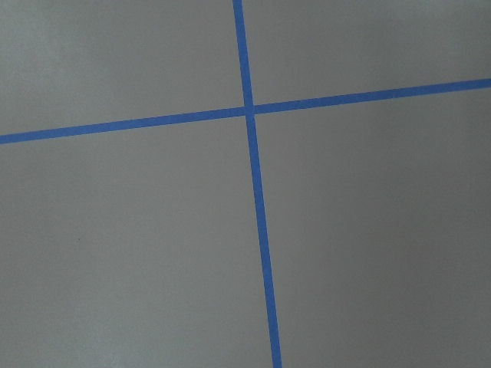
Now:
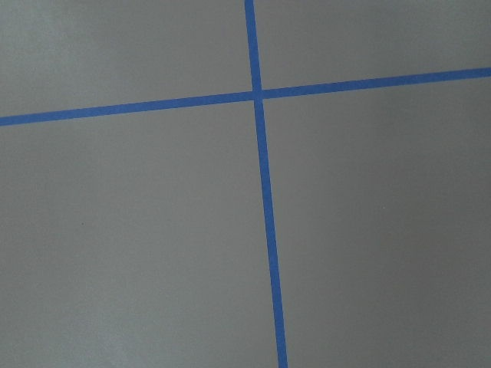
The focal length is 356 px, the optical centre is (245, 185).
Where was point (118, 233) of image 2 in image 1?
[115, 247]
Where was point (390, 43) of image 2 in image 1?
[378, 57]
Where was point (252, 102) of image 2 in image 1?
[243, 117]
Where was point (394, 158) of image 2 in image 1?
[384, 170]
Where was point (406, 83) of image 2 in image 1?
[394, 96]
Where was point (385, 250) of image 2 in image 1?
[377, 260]
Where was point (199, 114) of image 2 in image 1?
[193, 130]
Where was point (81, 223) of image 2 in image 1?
[78, 238]
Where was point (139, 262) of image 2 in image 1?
[135, 276]
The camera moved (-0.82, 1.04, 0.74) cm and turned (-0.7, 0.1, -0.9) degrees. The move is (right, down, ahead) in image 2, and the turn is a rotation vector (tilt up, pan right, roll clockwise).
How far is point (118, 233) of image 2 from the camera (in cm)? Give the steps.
In image 1: (115, 247)
Lens distortion: small
With the camera's turn undone = (115, 247) rotated by (0.7, -0.1, 0.9) degrees = (114, 241)
Disparity in y = 241 − 233 = 8 px, too small to triangulate
Depth ≈ 39.8 cm
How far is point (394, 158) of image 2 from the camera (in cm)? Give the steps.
In image 1: (384, 170)
Lens distortion: small
With the camera's turn undone = (384, 170) rotated by (0.7, -0.1, 0.9) degrees = (384, 168)
Disparity in x = 384 − 394 = -10 px
Pixels from centre = 384 − 245 = 139 px
Depth = (focal length × move right − pixels from centre × move ahead) ÷ disparity = (356 × (-0.82) − 139 × 0.74) ÷ (-10) = (-291.92 − 102.86) ÷ (-10) = -394.78 ÷ (-10) = 39.5 cm
